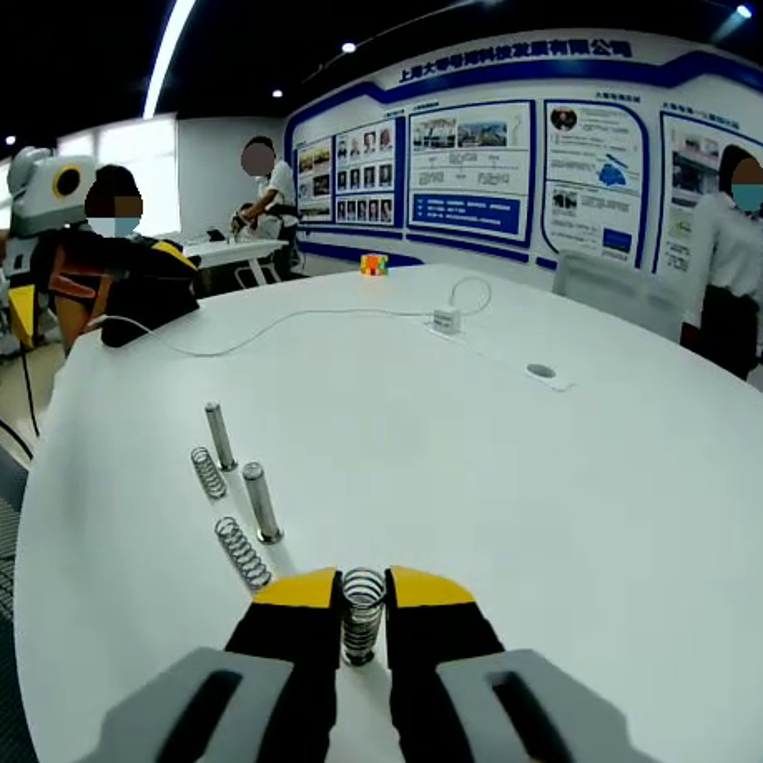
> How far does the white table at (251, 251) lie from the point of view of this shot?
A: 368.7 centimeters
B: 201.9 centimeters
B
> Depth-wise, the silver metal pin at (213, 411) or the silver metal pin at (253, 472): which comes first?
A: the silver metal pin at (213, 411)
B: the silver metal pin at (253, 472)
B
